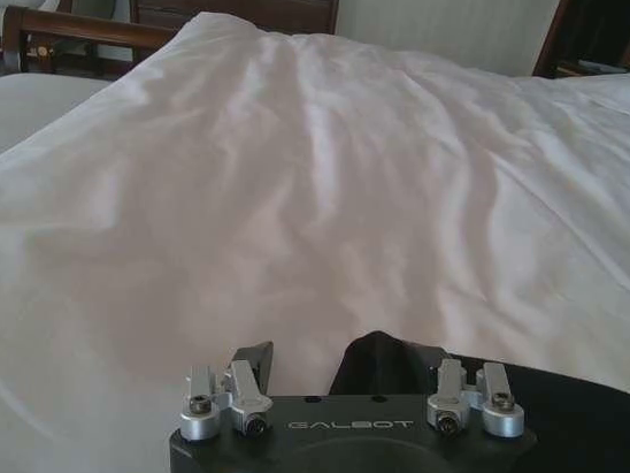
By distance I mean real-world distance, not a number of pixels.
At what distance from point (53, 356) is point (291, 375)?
0.335 feet

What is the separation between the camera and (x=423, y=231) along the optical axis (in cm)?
37.6

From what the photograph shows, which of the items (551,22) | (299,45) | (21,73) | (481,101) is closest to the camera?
(481,101)

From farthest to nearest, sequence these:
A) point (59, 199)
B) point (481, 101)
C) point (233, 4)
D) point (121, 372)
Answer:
point (233, 4)
point (481, 101)
point (59, 199)
point (121, 372)

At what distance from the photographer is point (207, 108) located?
1.729ft

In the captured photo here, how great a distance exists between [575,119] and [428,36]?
8.436 feet

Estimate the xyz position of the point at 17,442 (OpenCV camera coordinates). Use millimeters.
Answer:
(-97, 68, 145)

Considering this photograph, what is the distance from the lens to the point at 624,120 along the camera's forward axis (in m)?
1.015

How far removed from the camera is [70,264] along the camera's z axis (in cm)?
22.5

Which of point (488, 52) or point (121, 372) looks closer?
point (121, 372)

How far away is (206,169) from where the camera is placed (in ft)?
1.248

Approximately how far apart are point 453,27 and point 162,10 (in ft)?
6.297

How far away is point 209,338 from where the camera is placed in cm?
22.2

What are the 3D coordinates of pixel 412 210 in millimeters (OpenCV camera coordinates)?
(86, -23, 404)

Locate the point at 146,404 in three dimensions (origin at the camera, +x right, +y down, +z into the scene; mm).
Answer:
(-66, 66, 175)

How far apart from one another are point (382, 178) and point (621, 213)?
248 millimetres

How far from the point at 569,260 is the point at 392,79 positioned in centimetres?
58.9

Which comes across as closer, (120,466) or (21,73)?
(120,466)

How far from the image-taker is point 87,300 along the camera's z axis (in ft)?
0.681

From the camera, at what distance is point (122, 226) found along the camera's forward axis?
0.892 ft

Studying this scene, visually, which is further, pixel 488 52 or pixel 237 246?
pixel 488 52

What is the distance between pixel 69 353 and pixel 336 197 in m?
0.260

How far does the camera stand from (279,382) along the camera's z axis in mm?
211
